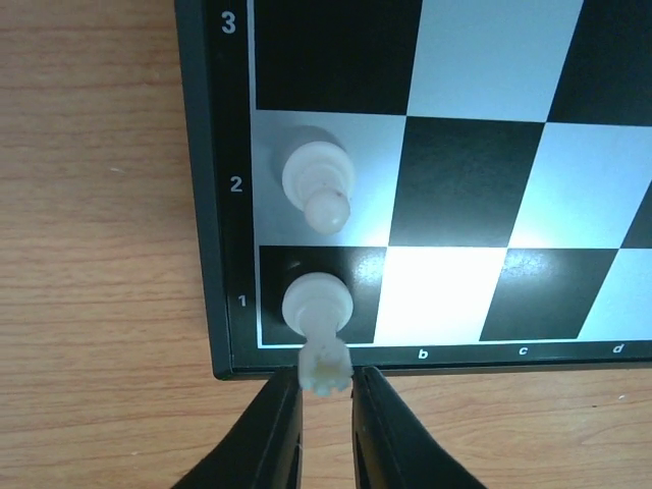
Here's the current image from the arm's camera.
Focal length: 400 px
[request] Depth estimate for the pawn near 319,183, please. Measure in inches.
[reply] Around 3.0 in.
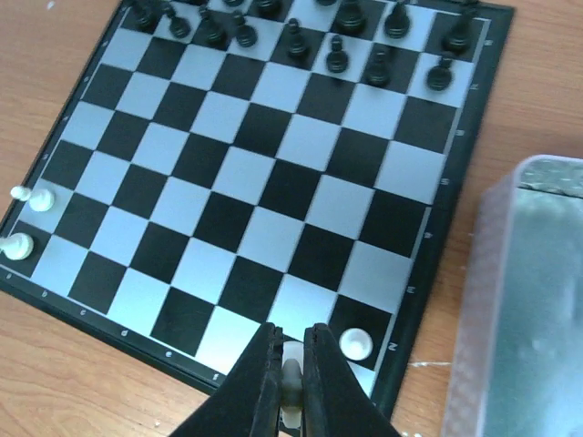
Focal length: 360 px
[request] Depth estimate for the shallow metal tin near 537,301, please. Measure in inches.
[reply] Around 7.6 in.
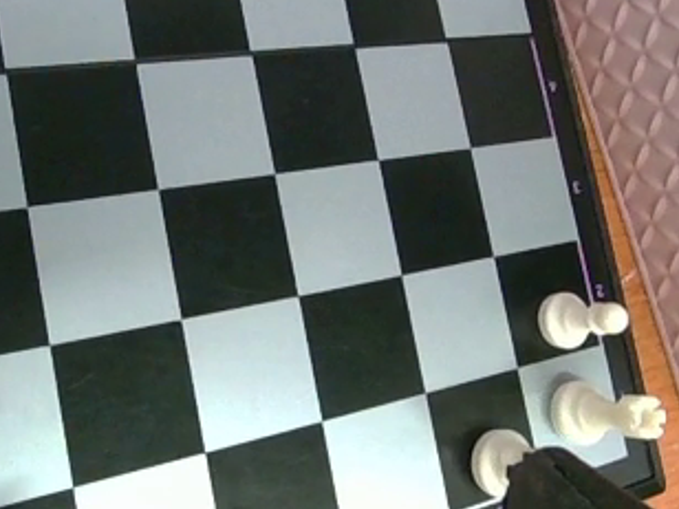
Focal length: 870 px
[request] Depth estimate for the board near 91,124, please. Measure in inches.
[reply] Around 7.8 in.
